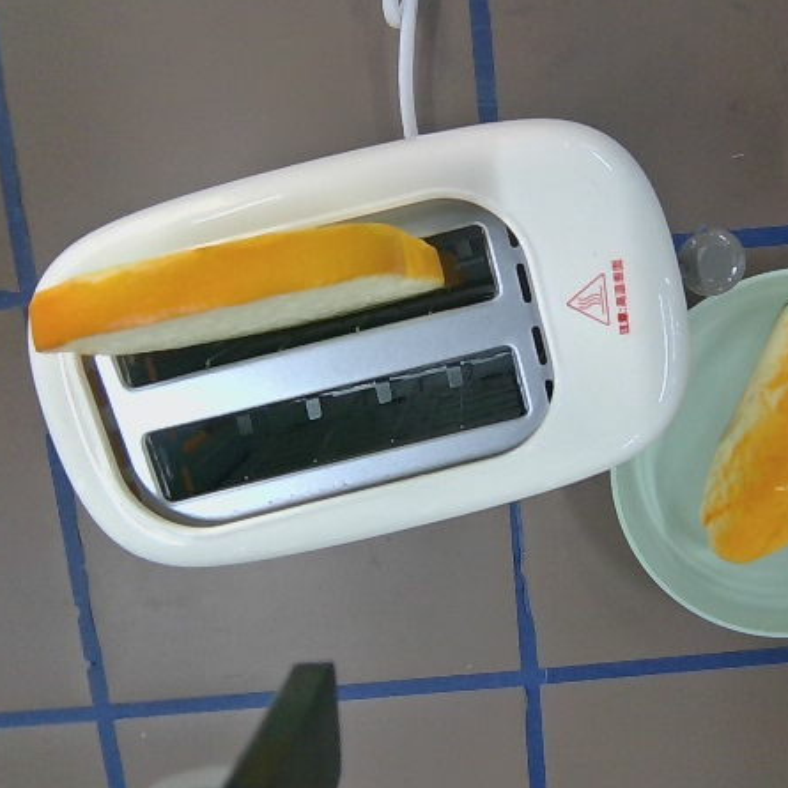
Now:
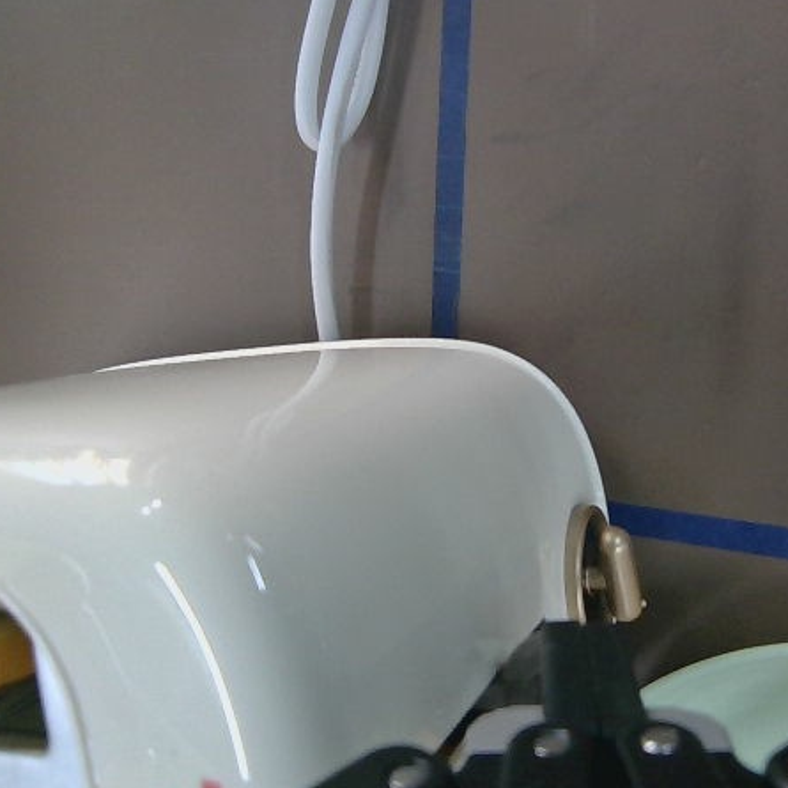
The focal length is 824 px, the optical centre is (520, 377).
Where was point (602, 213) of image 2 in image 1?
[588, 54]
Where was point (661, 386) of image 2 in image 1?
[637, 159]
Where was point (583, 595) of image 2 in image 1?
hidden
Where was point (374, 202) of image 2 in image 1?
[428, 64]
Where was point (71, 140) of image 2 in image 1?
[151, 41]
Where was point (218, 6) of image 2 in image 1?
out of view
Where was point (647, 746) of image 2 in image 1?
on the gripper
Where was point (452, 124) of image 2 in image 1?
[479, 5]
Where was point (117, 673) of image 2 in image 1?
[558, 223]
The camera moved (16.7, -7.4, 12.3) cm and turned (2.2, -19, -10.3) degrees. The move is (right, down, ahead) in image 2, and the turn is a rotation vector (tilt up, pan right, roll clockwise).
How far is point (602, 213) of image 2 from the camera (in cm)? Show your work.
Match in image 1: (588, 54)
Lens distortion: small
With the camera's turn undone = (588, 54) rotated by (-2.2, 19, 10.3) degrees = (939, 105)
Disparity in x = 939 - 602 = 337 px
Pixels from centre = 939 - 520 = 419 px
Depth = (focal length * move right - pixels from centre * move ahead) / disparity = (824 * 16.7 - 419 * 12.3) / 337 = (13760.8 - 5153.7) / 337 = 8607.1 / 337 = 25.5 cm
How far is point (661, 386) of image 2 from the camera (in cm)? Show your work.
Match in image 1: (637, 159)
Lens distortion: small
With the camera's turn undone = (637, 159) rotated by (-2.2, 19, 10.3) degrees = (978, 222)
Disparity in x = 978 - 661 = 317 px
Pixels from centre = 978 - 520 = 458 px
Depth = (focal length * move right - pixels from centre * move ahead) / disparity = (824 * 16.7 - 458 * 12.3) / 317 = (13760.8 - 5633.4) / 317 = 8127.4 / 317 = 25.6 cm
